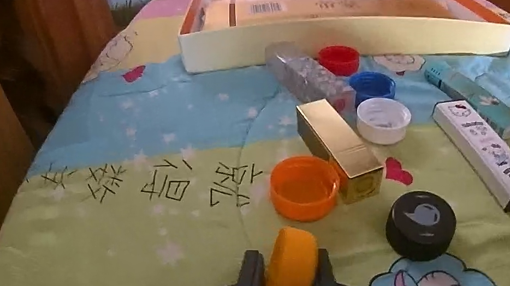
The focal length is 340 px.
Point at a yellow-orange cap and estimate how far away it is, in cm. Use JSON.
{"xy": [291, 268], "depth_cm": 10.0}
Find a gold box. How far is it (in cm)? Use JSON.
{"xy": [341, 150], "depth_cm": 15.2}
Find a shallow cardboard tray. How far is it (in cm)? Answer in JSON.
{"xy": [364, 34], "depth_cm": 23.8}
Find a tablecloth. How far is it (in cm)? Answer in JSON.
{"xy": [117, 218], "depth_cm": 14.6}
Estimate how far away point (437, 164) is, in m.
0.165
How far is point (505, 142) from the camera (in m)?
0.175
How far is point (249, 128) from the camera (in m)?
0.192
